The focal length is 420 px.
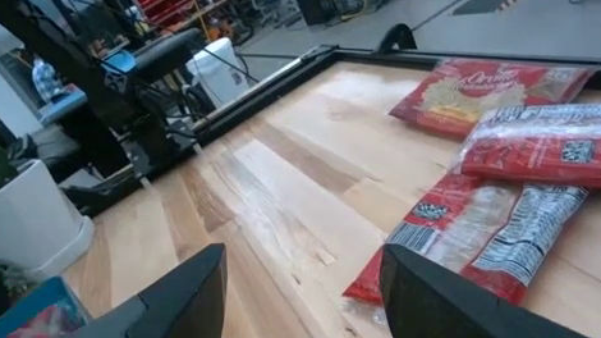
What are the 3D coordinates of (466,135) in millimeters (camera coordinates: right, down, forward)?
(149, -30, 388)

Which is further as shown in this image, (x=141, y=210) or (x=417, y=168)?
(x=141, y=210)

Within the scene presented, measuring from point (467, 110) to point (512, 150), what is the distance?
0.108 metres

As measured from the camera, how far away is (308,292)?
30.7 cm

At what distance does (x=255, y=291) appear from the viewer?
33.1cm

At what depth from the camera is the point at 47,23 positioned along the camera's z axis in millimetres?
522

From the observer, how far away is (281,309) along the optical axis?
11.86 inches

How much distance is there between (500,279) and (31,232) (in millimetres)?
543

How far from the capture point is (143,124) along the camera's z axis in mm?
683

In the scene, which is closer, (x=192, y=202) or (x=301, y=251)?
(x=301, y=251)

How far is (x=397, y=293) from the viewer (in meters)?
0.097

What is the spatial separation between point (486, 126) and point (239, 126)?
1.441ft

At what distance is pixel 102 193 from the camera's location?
0.673 meters

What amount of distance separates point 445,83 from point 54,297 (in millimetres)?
453

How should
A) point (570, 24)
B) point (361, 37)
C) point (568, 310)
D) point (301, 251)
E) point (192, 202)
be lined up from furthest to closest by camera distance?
1. point (361, 37)
2. point (570, 24)
3. point (192, 202)
4. point (301, 251)
5. point (568, 310)

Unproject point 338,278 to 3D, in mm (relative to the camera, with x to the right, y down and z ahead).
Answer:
(28, 82, 307)

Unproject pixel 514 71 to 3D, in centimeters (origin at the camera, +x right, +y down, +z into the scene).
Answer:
(19.4, -8.9, 39.7)

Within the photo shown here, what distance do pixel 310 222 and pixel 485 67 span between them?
232 millimetres

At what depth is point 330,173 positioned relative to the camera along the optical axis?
0.448 metres

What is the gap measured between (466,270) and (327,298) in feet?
0.311

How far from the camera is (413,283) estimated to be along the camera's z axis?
0.288 ft

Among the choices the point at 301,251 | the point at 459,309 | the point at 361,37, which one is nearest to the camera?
the point at 459,309

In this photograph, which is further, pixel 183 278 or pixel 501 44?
pixel 501 44
